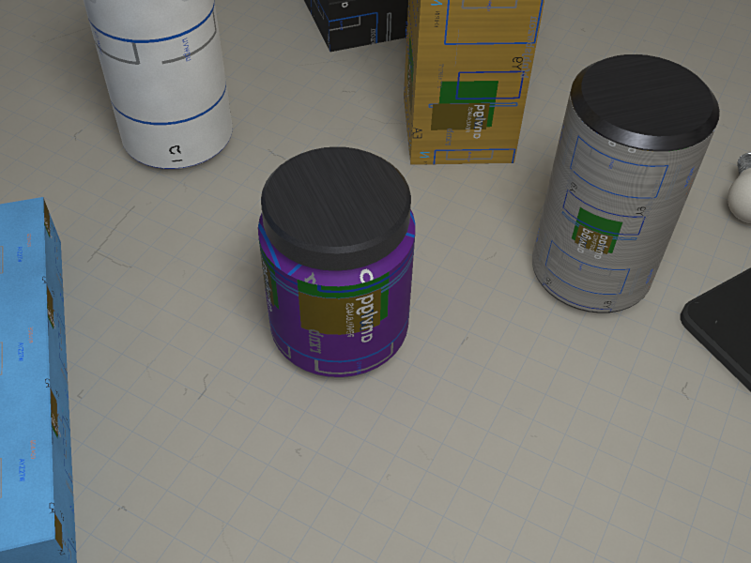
In camera coordinates, the can at x=620, y=179 has a depth of 0.387 m.
Comparing the point at x=24, y=247 and the jar at x=337, y=259, the smaller distance from the camera belongs to the jar at x=337, y=259.
From the viewpoint of this photo, the point at x=129, y=72 is 0.469 m away.
